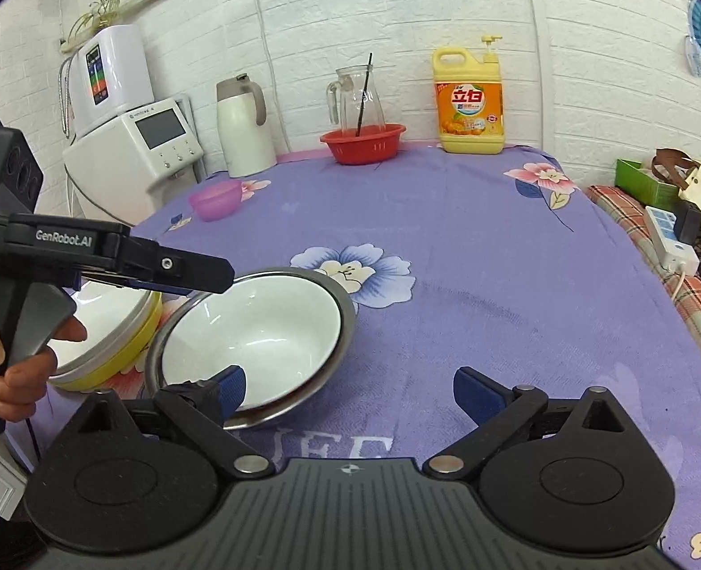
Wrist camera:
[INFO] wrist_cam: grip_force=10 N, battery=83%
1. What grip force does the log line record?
10 N
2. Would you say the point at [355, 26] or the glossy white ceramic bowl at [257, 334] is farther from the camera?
Probably the point at [355, 26].
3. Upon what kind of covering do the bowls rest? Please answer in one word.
Tablecloth
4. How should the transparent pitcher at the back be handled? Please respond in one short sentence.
Grip it firmly by its handle and keep it upright to avoid dropping or breaking it.
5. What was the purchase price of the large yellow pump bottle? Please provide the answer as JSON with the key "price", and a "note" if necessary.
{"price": null, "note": "The purchase price cannot be determined from the photo."}
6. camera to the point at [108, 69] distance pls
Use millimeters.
Roughly 555mm from the viewpoint.
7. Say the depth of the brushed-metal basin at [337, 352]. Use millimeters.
I'd estimate 166mm.
